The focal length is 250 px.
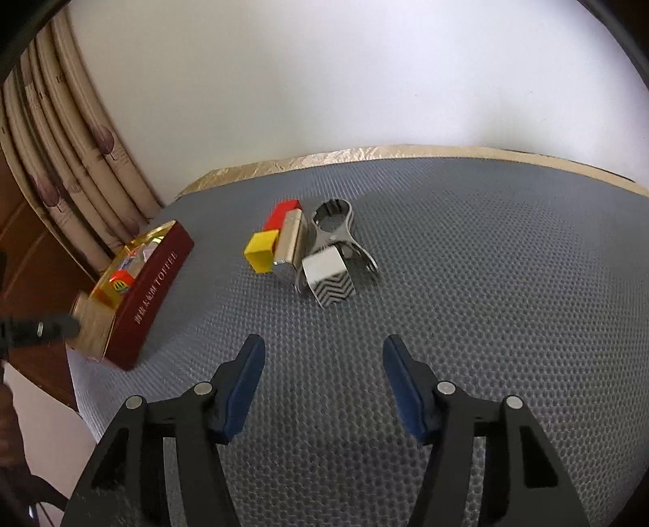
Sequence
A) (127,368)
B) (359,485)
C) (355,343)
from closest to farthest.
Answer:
(359,485) → (355,343) → (127,368)

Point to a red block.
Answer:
(282, 215)

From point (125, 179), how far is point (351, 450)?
104.1 cm

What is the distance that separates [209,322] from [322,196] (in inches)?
8.19

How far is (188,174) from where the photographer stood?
0.666 metres

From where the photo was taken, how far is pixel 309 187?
1.154 ft

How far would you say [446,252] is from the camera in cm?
18.3

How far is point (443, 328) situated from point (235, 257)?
23.5 cm

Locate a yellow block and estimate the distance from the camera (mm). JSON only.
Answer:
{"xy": [262, 249], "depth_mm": 222}

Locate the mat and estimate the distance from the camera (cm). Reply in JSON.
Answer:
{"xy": [487, 284], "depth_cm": 15.0}

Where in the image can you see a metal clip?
[339, 231]

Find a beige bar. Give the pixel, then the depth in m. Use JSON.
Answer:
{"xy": [290, 239], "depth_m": 0.214}

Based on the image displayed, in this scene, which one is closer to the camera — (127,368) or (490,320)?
(490,320)

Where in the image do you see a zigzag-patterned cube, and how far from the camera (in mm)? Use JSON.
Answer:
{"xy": [331, 276], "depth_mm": 174}

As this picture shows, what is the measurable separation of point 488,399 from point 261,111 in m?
0.585

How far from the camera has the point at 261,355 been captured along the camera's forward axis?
10.4 cm

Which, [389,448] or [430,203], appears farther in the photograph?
[430,203]

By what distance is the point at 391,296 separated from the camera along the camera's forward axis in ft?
0.571

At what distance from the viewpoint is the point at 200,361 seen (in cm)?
18.8

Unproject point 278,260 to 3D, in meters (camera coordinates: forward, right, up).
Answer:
(0.200, -0.034, 0.012)

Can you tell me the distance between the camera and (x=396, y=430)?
111 mm

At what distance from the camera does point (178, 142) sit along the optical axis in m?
0.574

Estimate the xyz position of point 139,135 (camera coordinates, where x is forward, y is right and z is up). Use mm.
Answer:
(586, -621, 478)
